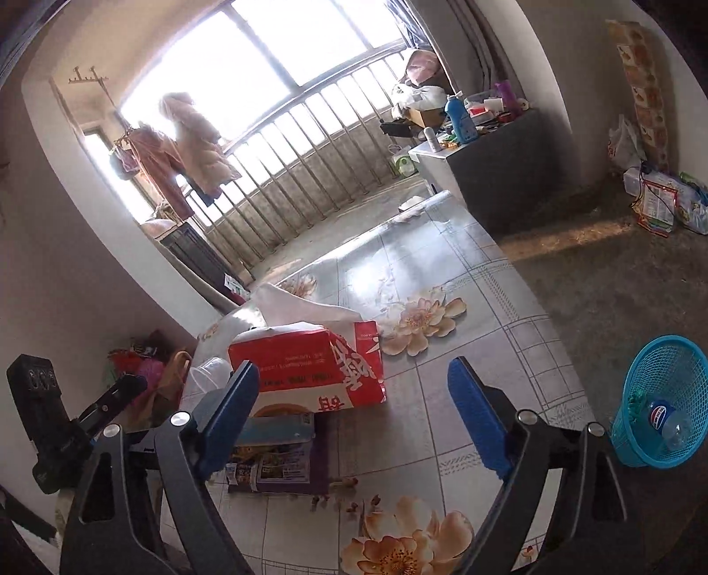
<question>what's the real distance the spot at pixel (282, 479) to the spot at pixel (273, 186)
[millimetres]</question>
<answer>2391 mm</answer>
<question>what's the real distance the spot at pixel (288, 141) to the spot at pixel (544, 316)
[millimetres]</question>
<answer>2330 mm</answer>
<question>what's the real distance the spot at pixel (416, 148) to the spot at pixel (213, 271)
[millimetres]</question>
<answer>1516 mm</answer>
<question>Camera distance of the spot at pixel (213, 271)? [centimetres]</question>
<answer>174.4 cm</answer>
